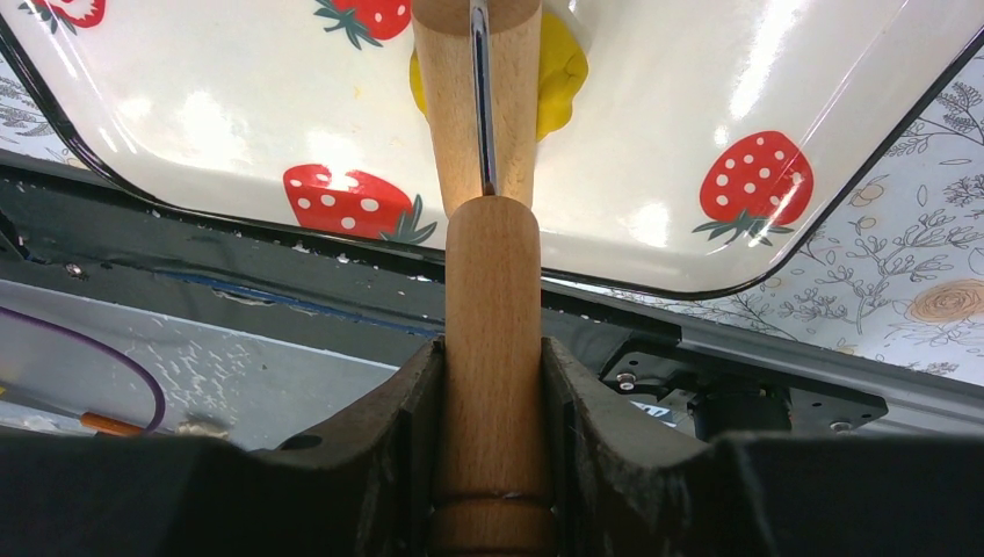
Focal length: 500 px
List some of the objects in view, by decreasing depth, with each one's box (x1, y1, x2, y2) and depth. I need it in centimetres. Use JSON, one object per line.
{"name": "white strawberry tray", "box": [0, 0, 984, 297], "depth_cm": 21.5}
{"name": "yellow dough", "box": [410, 13, 588, 140], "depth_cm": 19.1}

